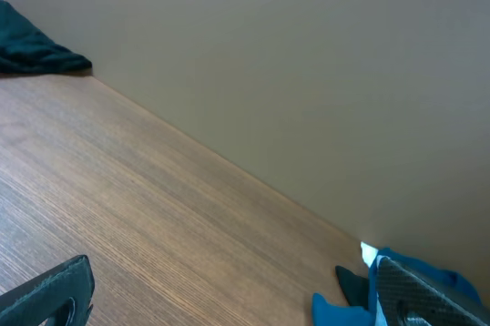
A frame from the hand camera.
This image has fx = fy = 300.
Lateral shift needed to align the end effector with the black garment located at [354, 283]? Give it in m. right by 0.175
what is distance of the black garment located at [354, 283] to the camera
Give it in m. Leave out the unit. 0.458
Is it an upward or downward move in the gripper's image to point at the black garment located at [354, 283]? down
